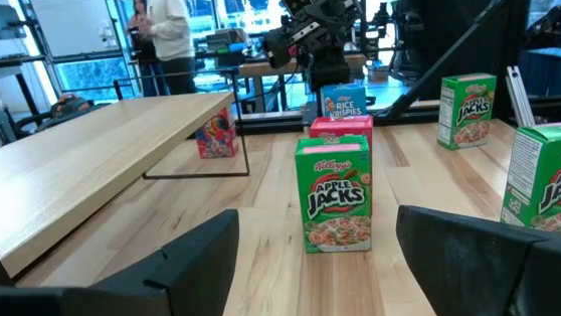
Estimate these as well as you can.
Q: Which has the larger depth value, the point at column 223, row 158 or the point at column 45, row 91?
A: the point at column 45, row 91
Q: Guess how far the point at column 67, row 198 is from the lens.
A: 8.4 in
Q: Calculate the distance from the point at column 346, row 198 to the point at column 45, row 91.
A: 155.9 in
